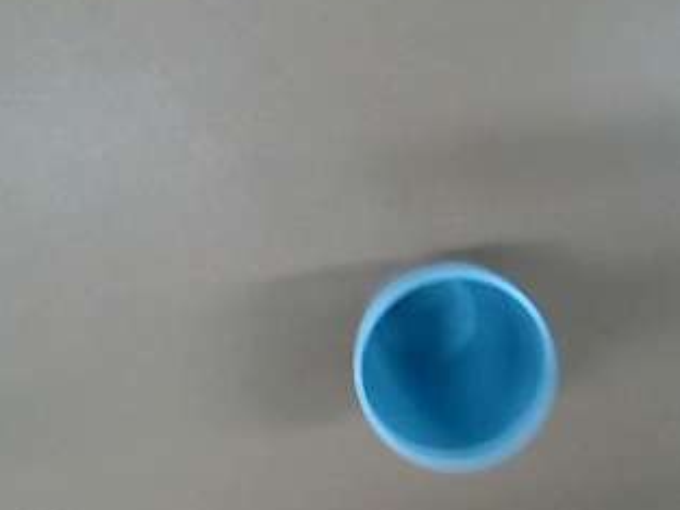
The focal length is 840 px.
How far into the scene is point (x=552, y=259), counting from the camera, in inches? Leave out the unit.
16.5
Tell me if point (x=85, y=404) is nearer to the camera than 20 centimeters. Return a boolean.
False
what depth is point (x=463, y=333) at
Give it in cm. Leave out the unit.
42.0
